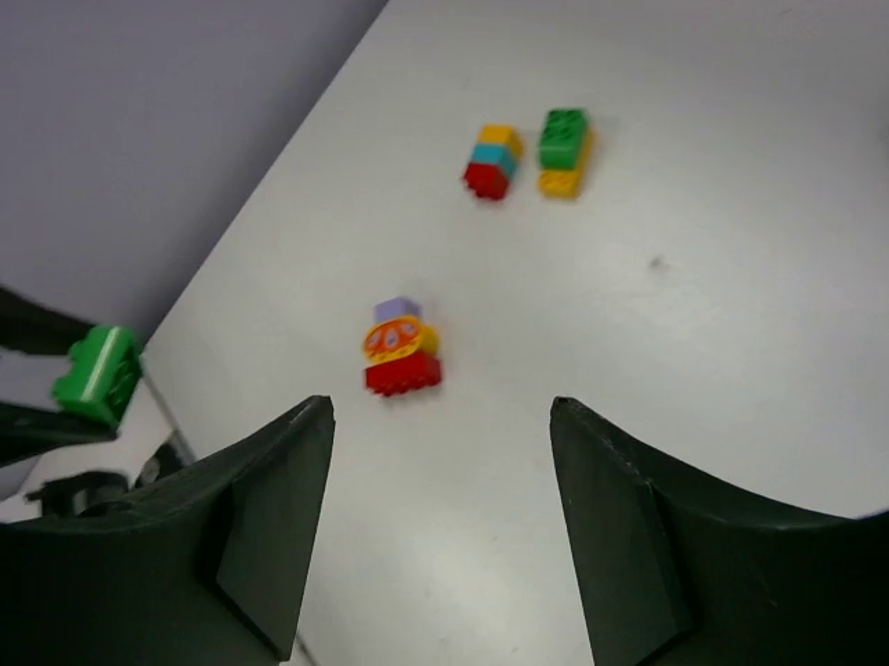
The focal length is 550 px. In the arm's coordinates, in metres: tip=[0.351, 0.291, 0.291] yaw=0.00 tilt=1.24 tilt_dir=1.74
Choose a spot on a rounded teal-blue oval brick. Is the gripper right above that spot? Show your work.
Rounded teal-blue oval brick: at (486, 153)
Where the gripper would land: (630, 481)
Gap right in the picture ≈ -0.086 m
Gap up in the picture ≈ 0.288 m
Picture right, in the arm's axes = (cos(yaw), sin(yaw)) = (cos(0.00), sin(0.00)) = (1.000, 0.000)
Picture up, in the arm's axes = (-sin(yaw), cos(yaw)) = (0.000, 1.000)
Move = gap right × picture right + gap up × picture up = -0.086 × (1.000, 0.000) + 0.288 × (0.000, 1.000) = (-0.086, 0.288) m
Target = tip + move = (0.351, 0.291) + (-0.086, 0.288) = (0.265, 0.579) m
Distance to move = √((-0.086)² + 0.288²) = 0.301 m
Lined up (within 0.02 m)? 0.301 ≥ 0.02, so no
